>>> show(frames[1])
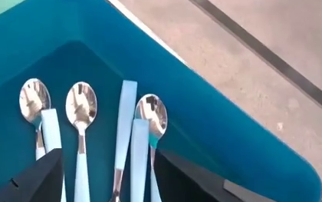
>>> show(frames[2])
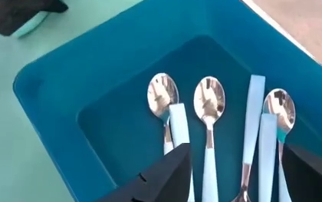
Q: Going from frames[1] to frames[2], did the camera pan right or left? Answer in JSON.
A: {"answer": "left"}
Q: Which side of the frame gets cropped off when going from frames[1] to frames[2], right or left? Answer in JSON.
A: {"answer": "right"}
